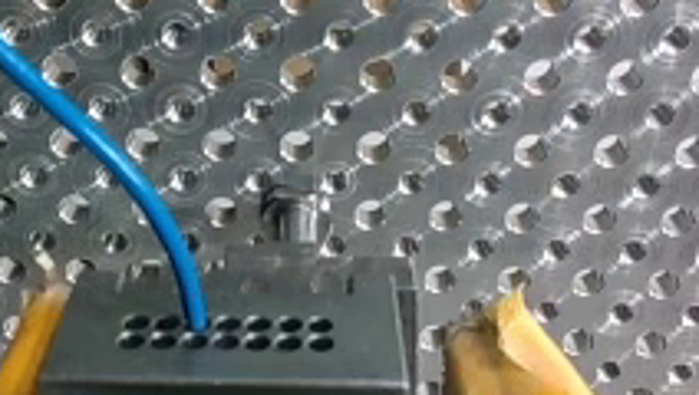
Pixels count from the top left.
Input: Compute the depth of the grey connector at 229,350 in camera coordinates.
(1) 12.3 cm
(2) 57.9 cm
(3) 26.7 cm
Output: (1)
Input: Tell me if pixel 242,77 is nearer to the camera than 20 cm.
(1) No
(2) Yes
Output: (1)
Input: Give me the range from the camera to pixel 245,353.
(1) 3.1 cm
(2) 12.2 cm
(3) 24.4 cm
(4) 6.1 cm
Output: (2)
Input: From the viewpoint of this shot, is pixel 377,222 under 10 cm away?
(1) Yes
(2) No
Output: (2)
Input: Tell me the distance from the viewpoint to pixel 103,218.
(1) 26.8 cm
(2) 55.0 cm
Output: (1)
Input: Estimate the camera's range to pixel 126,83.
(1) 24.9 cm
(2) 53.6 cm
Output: (1)
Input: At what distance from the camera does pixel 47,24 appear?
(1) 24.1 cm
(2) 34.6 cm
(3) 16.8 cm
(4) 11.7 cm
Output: (1)
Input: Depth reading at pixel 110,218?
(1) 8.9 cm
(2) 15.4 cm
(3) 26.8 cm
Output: (3)
